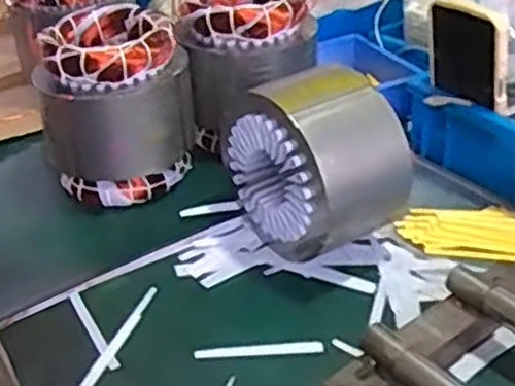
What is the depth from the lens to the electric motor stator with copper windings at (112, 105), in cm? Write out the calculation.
Edge pixels: (116, 3), (115, 208)
Real size across the line of sight ≈ 20.5 cm
Size in the image = √((116 − 115)² + (208 − 3)²) = 205 px
Focal length ≈ 760 px
Distance = focal length × real size ÷ size in the image = 760 × 20.5 ÷ 205 = 76.0 cm
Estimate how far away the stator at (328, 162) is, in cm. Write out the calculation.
Edge pixels: (237, 201), (404, 130)
Real size across the line of sight ≈ 15.7 cm
Size in the image = √((404 − 237)² + (201 − 130)²) = 181 px
Distance = focal length × real size ÷ size in the image = 760 × 15.7 ÷ 181 = 65.9 cm
